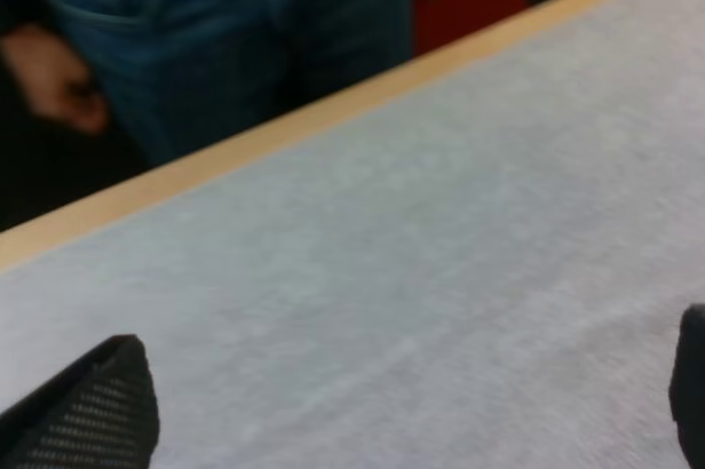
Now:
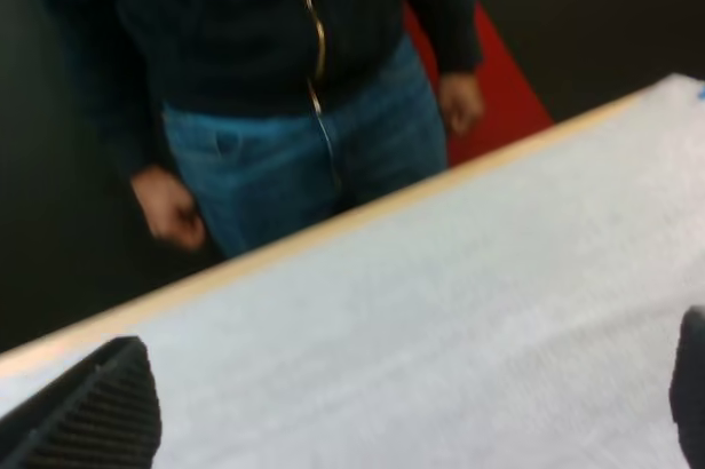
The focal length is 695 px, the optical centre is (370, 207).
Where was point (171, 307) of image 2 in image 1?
[73, 232]
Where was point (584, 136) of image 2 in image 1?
[588, 24]
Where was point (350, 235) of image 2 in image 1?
[306, 142]
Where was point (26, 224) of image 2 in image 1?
out of view
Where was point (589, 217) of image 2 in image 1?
[607, 147]
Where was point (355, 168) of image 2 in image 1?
[303, 40]
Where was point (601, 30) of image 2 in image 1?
out of view
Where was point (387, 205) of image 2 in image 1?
[350, 100]
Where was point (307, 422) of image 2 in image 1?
[282, 429]
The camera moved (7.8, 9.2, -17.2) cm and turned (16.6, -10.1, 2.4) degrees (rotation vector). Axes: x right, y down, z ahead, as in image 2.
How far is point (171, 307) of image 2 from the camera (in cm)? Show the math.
Match in image 1: (73, 232)
Lens distortion: small
Corrected for the turn = (73, 232) rotated by (-16.6, 10.1, -2.4) degrees = (203, 445)
Parallax in y = 445 − 307 = 138 px
Pixels from centre = 445 − 207 = 238 px
Depth = (focal length × move down − pixels from centre × move ahead) ÷ parallax = (695 × 9.2 − 238 × (-17.2)) ÷ 138 = (6394 − (-4093.6)) ÷ 138 = 10487.6 ÷ 138 = 76.0 cm
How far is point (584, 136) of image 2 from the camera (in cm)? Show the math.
Match in image 1: (588, 24)
Lens distortion: small
Corrected for the turn = (588, 24) rotated by (-16.6, 10.1, -2.4) degrees = (718, 212)
Parallax in x = 718 − 584 = 134 px
Pixels from centre = 718 − 370 = 348 px
Depth = (focal length × move right − pixels from centre × move ahead) ÷ parallax = (695 × 7.8 − 348 × (-17.2)) ÷ 134 = (5421 − (-5985.6)) ÷ 134 = 11406.6 ÷ 134 = 85.1 cm
